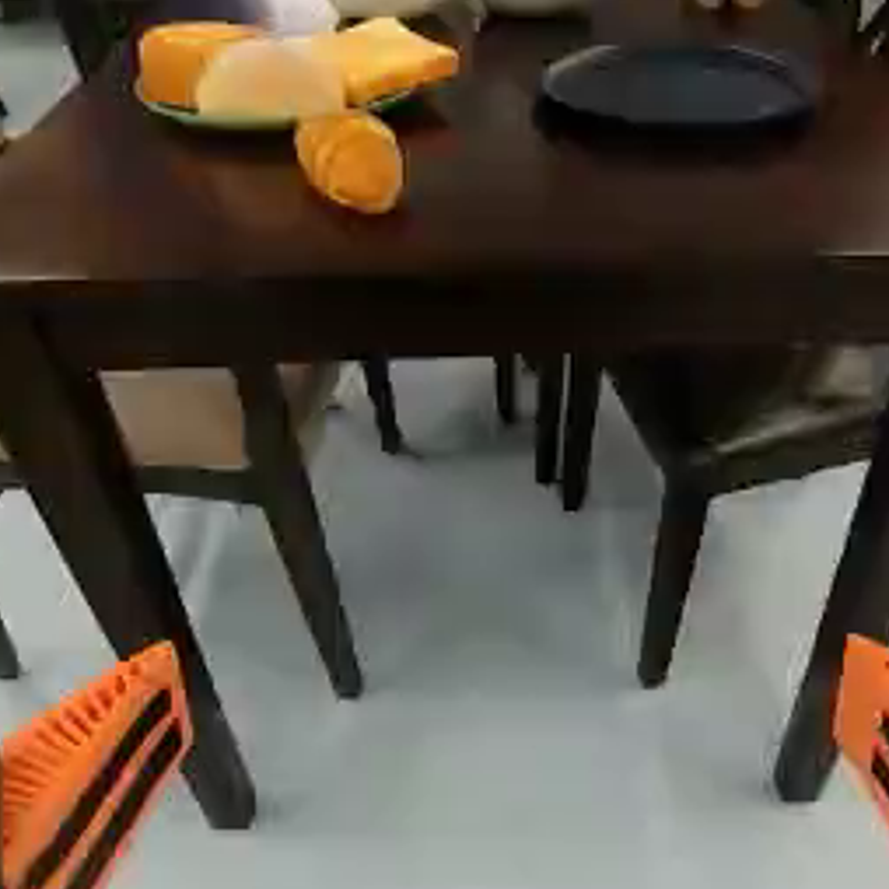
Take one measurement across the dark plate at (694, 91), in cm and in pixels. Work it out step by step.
Physical size ~ 24.5 cm
Edge pixels: (540, 91), (813, 91)
Size in the image = 813 - 540 = 273 px
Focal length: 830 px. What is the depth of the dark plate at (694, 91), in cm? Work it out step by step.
Depth = focal length * physical size / size in the image = 830 * 24.5 / 273 = 74.5 cm
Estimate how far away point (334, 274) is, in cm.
51.2
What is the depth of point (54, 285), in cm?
50.2
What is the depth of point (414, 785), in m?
1.055
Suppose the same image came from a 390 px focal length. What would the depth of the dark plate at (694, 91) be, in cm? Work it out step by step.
Depth = focal length * physical size / size in the image = 390 * 24.5 / 273 = 35.0 cm
